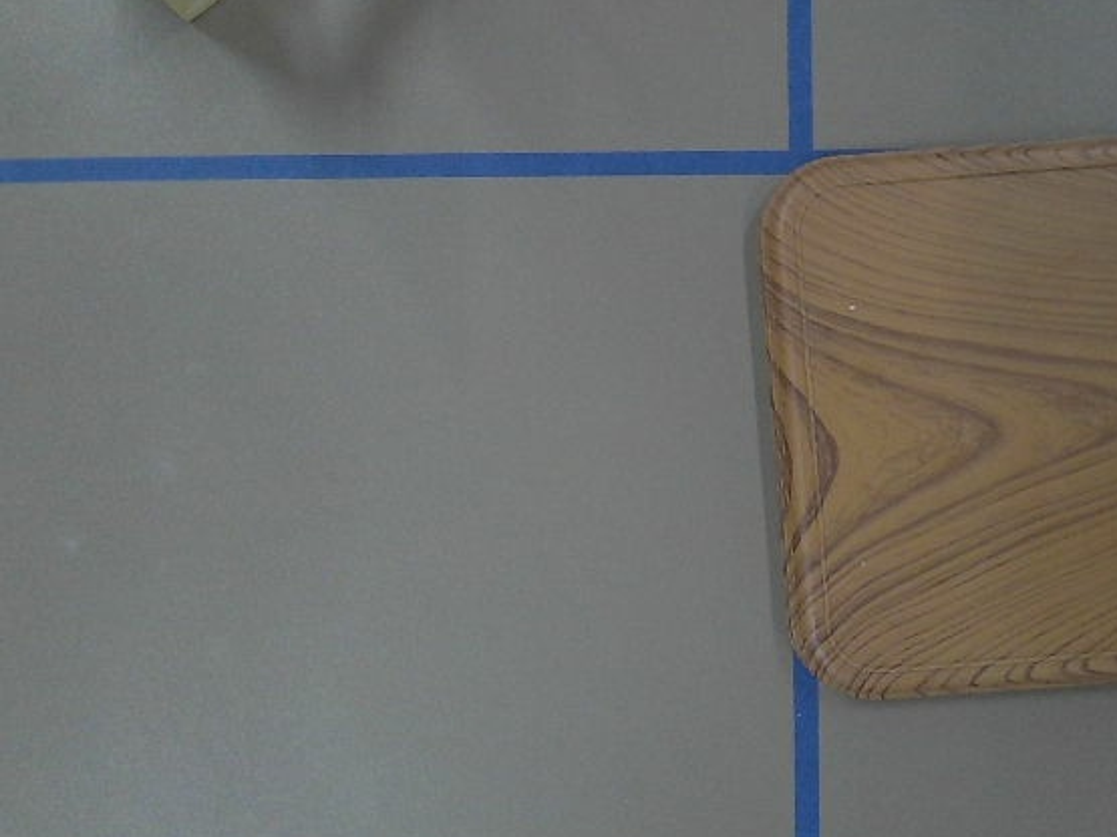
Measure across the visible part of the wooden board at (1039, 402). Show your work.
Actual size ≈ 21.1 cm
Endpoints: (1021, 148), (1059, 684)
Size in pixels = √((1059 − 1021)² + (684 − 148)²) = 537 px
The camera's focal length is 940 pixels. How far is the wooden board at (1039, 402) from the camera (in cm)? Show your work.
Depth = focal length × actual size / size in pixels = 940 × 21.1 / 537 = 36.9 cm
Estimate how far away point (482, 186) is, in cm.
38.6
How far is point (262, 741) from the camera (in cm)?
37.9
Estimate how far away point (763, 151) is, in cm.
38.4
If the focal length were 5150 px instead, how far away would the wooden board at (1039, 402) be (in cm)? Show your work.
Depth = focal length × actual size / size in pixels = 5150 × 21.1 / 537 = 202.4 cm
